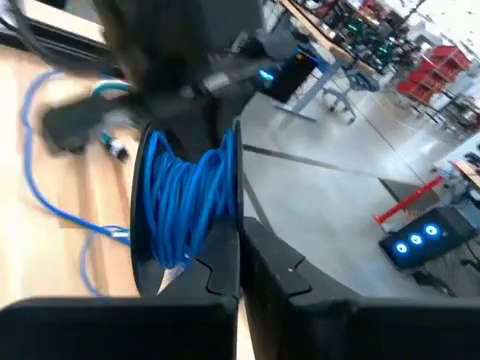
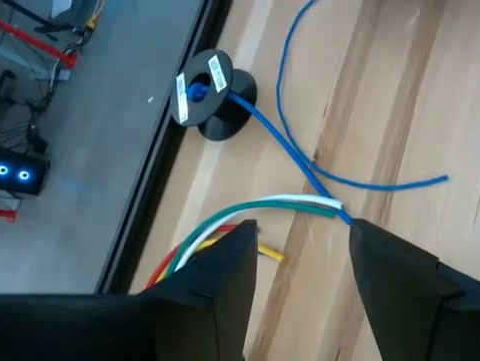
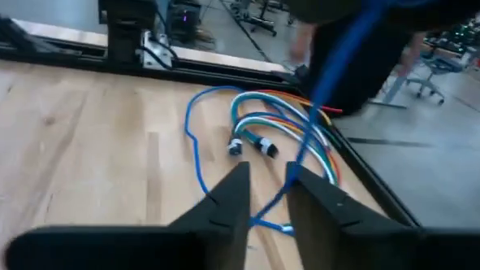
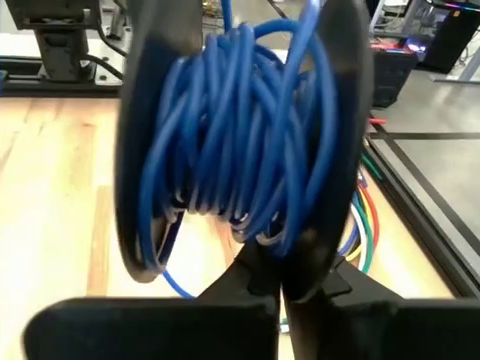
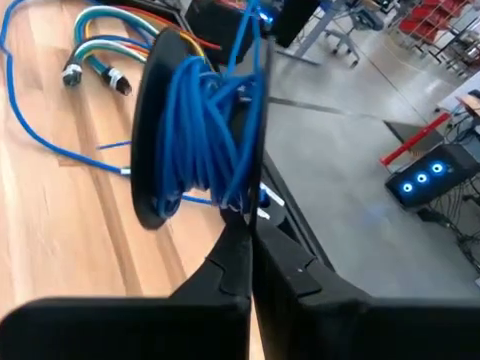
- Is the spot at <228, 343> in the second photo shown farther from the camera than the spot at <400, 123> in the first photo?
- No
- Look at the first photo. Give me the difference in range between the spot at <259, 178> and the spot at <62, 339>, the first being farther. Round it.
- 2.2 m
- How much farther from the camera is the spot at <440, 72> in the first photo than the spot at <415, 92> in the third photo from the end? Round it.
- 1.5 m
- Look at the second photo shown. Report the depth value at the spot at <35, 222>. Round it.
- 2.3 m
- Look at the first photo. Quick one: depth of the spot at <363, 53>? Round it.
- 3.3 m
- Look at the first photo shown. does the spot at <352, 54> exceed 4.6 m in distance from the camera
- No
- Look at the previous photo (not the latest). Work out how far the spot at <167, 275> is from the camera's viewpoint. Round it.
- 0.3 m
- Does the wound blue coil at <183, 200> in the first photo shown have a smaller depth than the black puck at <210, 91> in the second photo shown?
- Yes
